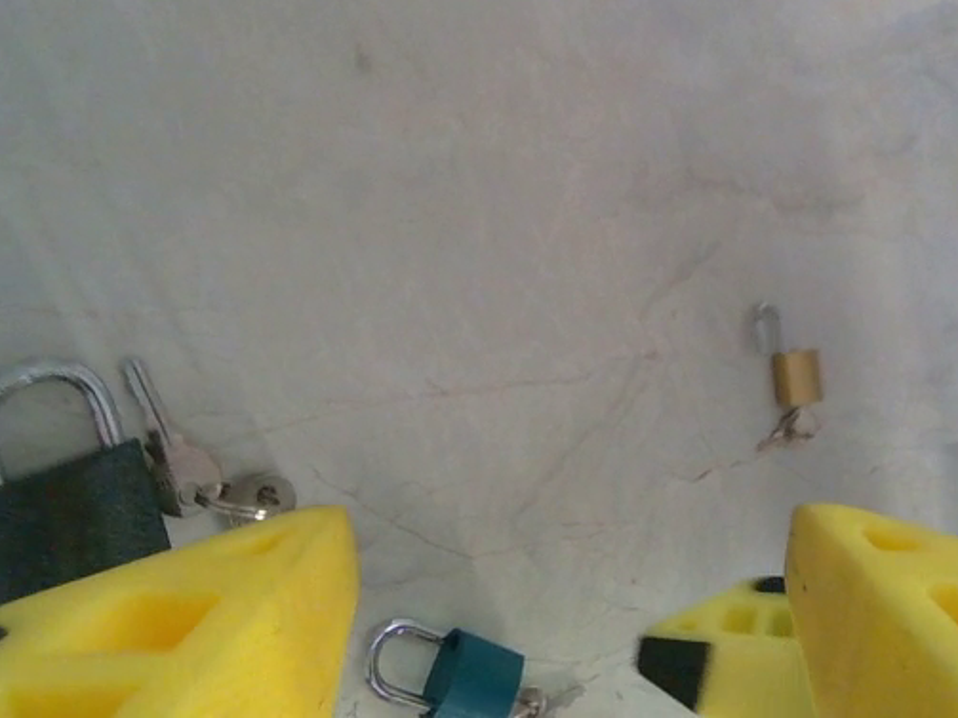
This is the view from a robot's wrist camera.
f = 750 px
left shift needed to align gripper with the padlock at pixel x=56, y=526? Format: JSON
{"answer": true}

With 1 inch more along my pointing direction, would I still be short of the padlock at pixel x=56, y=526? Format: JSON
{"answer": true}

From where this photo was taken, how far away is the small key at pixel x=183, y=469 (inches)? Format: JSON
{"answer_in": 7.0}

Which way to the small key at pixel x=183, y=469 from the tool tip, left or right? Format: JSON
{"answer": "left"}

